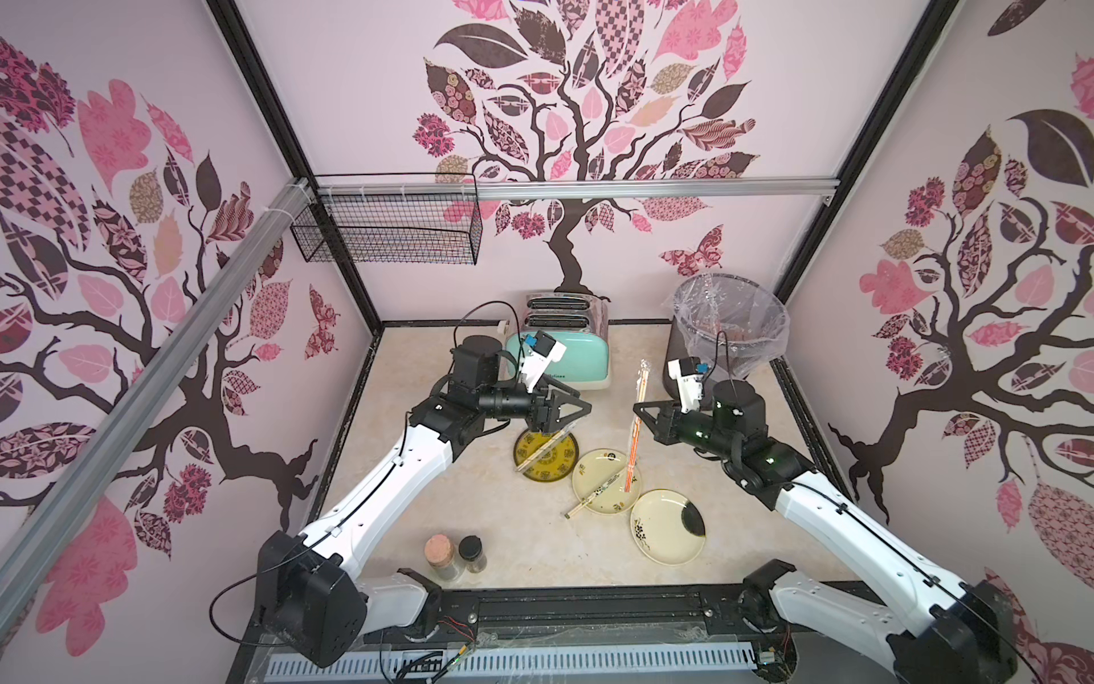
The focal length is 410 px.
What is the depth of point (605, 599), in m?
0.784
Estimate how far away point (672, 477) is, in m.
0.927
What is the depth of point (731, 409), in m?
0.579
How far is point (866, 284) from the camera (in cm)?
90.6
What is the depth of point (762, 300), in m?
0.930
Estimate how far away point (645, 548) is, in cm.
82.7
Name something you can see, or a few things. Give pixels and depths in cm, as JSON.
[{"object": "black lid spice jar", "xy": [470, 546], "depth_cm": 73.9}, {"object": "pink lid spice jar", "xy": [440, 550], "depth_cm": 72.6}, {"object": "white slotted cable duct", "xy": [733, 655], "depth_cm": 72.0}, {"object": "cream plate with green patch", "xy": [667, 527], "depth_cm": 85.9}]
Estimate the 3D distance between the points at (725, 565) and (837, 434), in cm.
45.3
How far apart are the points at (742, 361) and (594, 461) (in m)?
0.387
